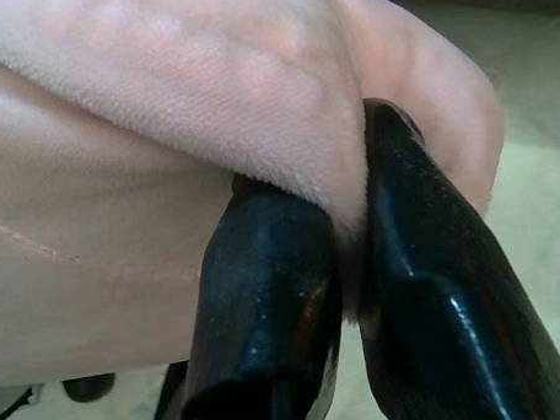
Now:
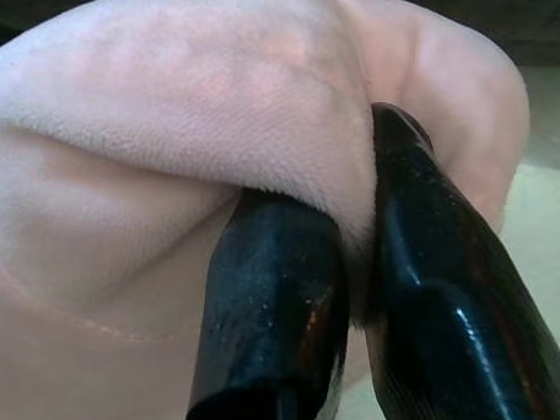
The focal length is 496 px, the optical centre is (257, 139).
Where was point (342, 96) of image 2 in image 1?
moved
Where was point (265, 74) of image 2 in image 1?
moved
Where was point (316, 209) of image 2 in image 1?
moved
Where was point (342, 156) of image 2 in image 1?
moved
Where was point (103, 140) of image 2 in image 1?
moved
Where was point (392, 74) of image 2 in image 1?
moved
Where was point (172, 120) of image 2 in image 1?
moved
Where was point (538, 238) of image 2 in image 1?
[500, 184]
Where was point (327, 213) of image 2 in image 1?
moved
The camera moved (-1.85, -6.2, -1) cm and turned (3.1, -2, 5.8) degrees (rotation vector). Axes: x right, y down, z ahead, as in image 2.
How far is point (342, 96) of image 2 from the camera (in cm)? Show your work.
Match in image 1: it moved, so can't triangulate
Depth by eye ≈ 6.9 cm
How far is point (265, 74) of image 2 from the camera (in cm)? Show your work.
Match in image 1: it moved, so can't triangulate
Depth by eye ≈ 6.8 cm
